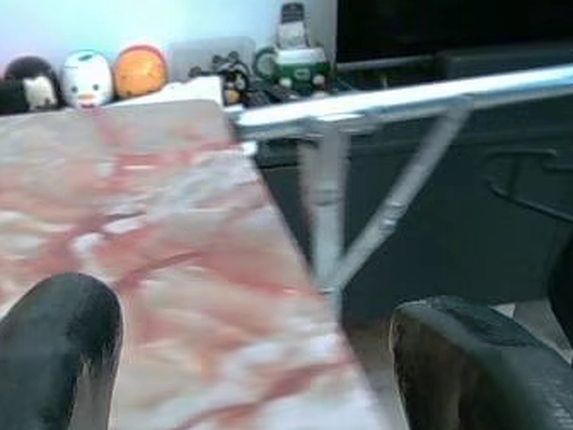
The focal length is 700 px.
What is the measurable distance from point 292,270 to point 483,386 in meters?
0.367

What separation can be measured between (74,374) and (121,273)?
1.220ft

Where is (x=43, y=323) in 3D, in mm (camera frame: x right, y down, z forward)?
(-29, 13, 79)

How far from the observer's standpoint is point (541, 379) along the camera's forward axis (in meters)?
0.069

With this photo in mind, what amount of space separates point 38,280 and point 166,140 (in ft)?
0.862

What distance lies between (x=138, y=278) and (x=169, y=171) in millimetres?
178

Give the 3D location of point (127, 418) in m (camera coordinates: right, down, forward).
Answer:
(-0.075, 0.096, 0.312)

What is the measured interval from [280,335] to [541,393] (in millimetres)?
313

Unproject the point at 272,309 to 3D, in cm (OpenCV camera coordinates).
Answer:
(-0.9, 5.5, 39.8)

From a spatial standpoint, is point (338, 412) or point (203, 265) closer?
point (338, 412)

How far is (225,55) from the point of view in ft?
4.606

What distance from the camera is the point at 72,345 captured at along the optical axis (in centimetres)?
7.5

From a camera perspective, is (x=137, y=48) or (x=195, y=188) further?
(x=137, y=48)

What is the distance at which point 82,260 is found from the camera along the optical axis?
1.465 ft

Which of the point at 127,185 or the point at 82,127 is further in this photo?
the point at 82,127

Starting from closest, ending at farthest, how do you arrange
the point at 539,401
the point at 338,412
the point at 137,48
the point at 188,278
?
1. the point at 539,401
2. the point at 338,412
3. the point at 188,278
4. the point at 137,48

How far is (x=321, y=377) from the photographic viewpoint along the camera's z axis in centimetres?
34.3

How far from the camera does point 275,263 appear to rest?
0.446m

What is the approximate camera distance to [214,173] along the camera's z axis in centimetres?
58.1

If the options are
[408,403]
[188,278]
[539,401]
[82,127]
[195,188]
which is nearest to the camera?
[539,401]

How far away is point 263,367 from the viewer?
13.73 inches

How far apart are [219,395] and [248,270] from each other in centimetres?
12.1

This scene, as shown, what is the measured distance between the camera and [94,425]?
79 mm
